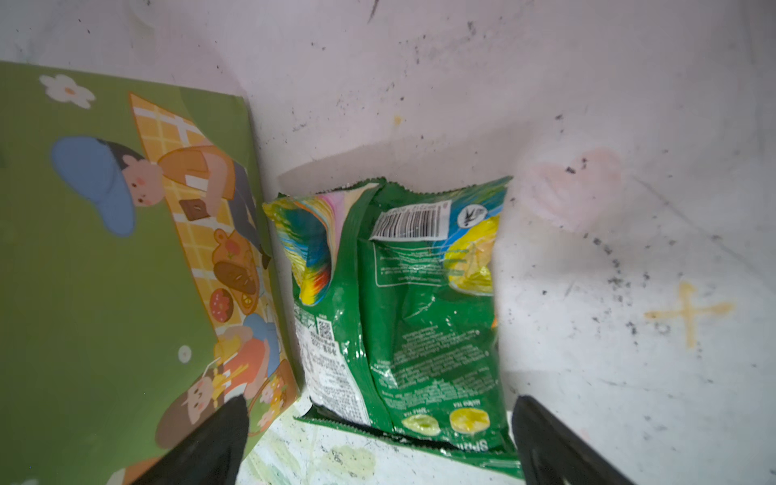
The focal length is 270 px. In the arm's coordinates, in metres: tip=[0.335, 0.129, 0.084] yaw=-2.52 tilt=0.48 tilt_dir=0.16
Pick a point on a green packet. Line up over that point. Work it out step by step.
Green packet: at (419, 314)
Going straight down, the gripper lands at: (410, 353)
Offset right in the picture ≈ 0.002 m
Offset up in the picture ≈ 0.015 m
Picture right, in the arm's axes = (cos(yaw), sin(yaw)) = (cos(-2.52), sin(-2.52)) = (-0.813, -0.582)
Picture up, in the arm's axes = (-sin(yaw), cos(yaw)) = (0.582, -0.813)
Move = offset right · picture right + offset up · picture up = 0.002 · (-0.813, -0.582) + 0.015 · (0.582, -0.813) = (0.007, -0.013) m
Target = tip + move = (0.335, 0.129) + (0.007, -0.013) = (0.342, 0.116) m
Length of the move = √(0.007² + (-0.013)²) = 0.015 m
Lined up to begin with (within 0.02 m)? 0.015 < 0.02, so yes
